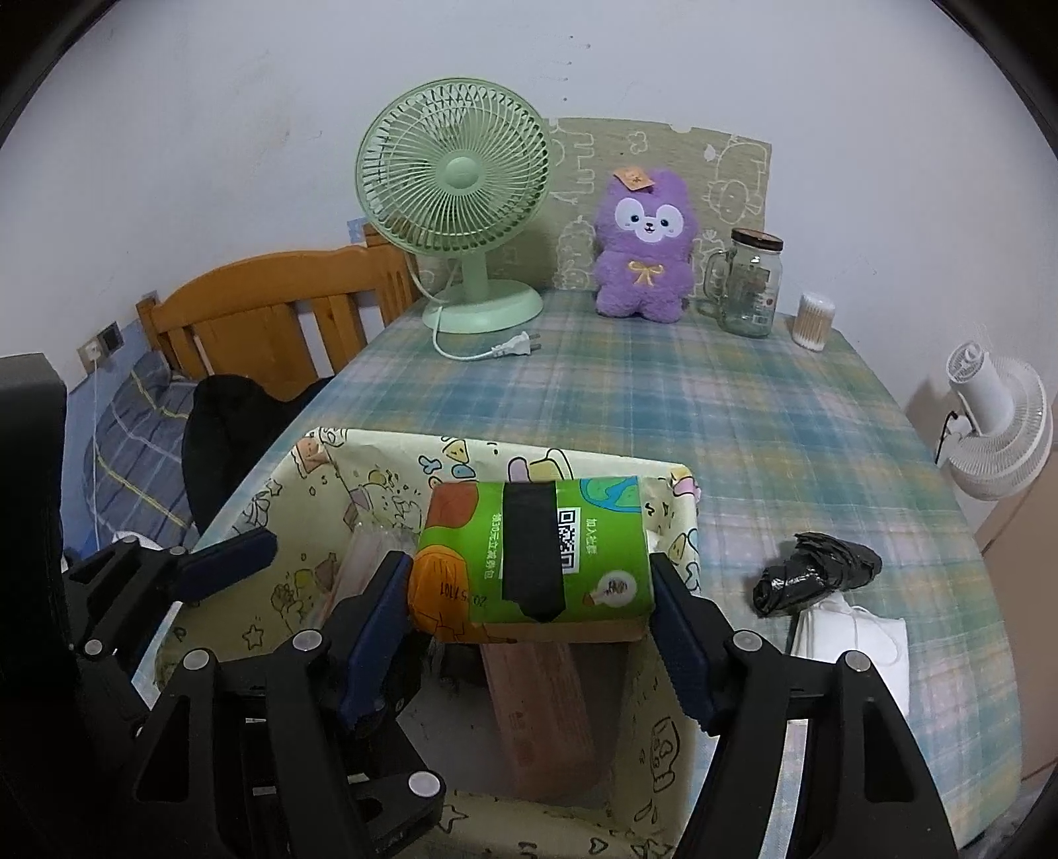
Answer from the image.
Which of the tissue pack or the purple plush toy would a compact lightbox less easily hold for photographing?
[A] the tissue pack
[B] the purple plush toy
Answer: B
If x-coordinates increased from the right edge toward the left edge, would the green fan have a higher x-coordinate than the purple plush toy?
[A] yes
[B] no
Answer: A
With a barrier placed midway between the purple plush toy and the green fan, which side of it in the image, right or left, would the arm reach to grab the purple plush toy?
[A] right
[B] left
Answer: A
